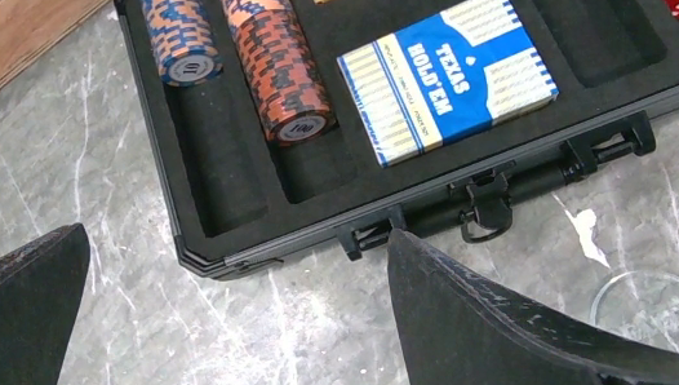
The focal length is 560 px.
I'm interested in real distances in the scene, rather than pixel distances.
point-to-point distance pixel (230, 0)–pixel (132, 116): 0.131 m.
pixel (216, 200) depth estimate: 0.330 m.
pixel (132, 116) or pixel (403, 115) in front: Pixel (403, 115).
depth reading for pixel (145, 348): 0.367 m.
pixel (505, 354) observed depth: 0.085 m.
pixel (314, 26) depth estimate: 0.319 m.
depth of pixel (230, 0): 0.317 m.
